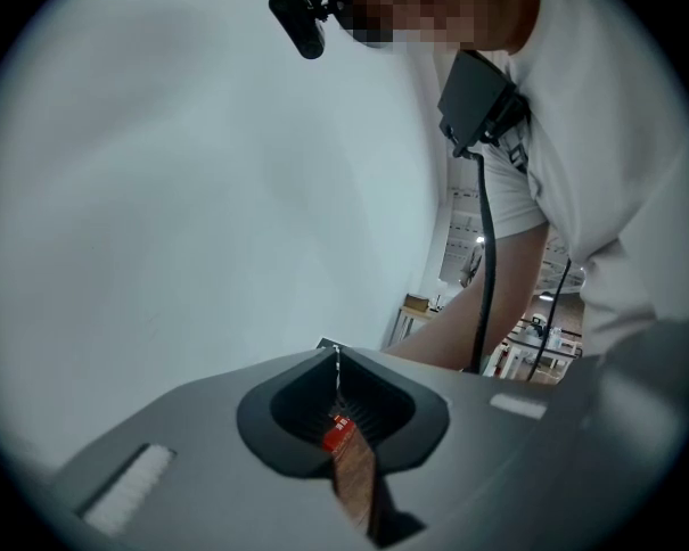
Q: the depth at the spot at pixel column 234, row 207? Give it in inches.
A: 9.8 in.
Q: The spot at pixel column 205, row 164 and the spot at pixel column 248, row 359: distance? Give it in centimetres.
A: That's roughly 39.2 cm.
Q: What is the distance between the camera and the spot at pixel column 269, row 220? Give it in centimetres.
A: Estimated at 31.2 cm.
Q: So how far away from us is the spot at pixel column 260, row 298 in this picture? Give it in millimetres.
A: Estimated at 339 mm.
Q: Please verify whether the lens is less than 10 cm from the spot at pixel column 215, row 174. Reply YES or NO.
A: NO
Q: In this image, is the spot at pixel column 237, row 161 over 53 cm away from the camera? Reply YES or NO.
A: NO
